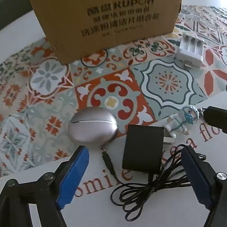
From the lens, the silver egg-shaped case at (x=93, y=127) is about 6.3 inches away.
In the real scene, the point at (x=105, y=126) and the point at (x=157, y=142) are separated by 2.4 inches, point to point.
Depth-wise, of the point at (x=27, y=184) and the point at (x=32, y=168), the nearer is the point at (x=27, y=184).
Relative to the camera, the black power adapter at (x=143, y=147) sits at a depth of 5.7 inches.
